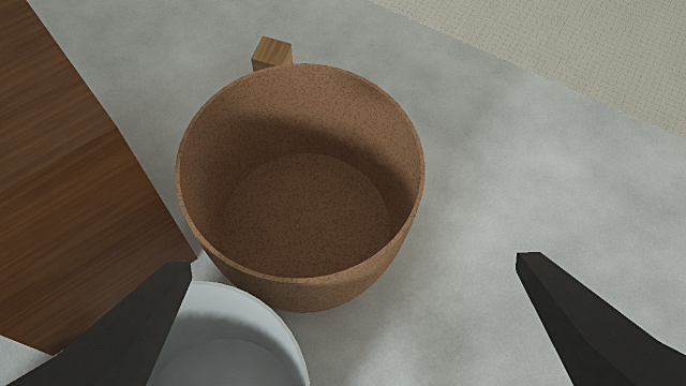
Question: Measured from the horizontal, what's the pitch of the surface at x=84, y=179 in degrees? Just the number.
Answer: 90

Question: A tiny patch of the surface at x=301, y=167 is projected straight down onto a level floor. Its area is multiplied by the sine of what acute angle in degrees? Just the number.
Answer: 90

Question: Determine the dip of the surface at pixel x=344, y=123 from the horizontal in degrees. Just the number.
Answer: 85

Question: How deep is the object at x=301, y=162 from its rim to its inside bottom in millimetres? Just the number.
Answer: 67

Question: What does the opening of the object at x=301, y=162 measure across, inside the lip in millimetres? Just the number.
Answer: 98

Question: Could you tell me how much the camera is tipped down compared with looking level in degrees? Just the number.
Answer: 64

